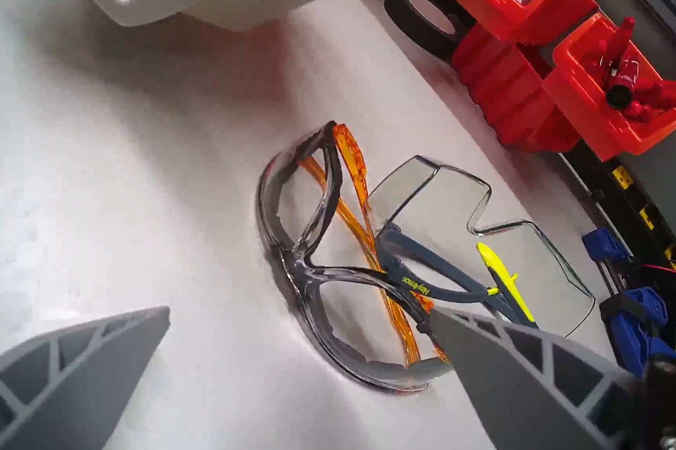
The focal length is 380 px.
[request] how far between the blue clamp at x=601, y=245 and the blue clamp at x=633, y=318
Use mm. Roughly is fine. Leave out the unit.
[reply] 91
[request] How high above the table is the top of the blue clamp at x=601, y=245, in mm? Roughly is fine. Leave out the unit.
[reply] 21
